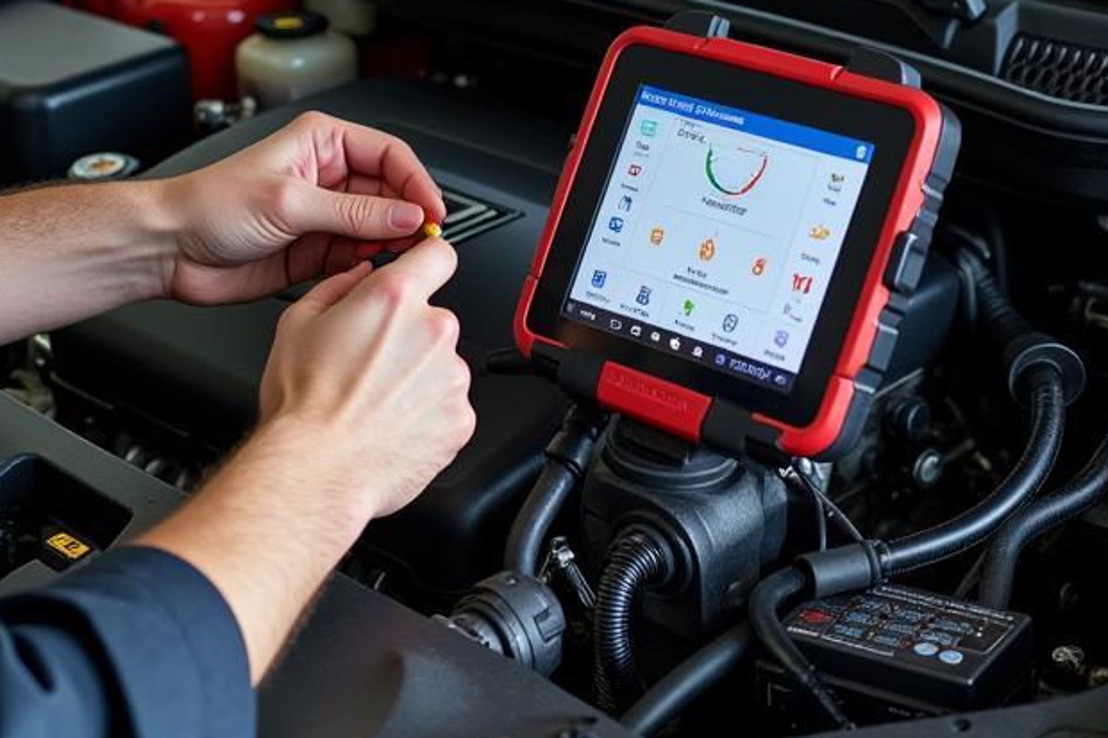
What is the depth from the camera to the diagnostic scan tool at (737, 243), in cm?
120.9
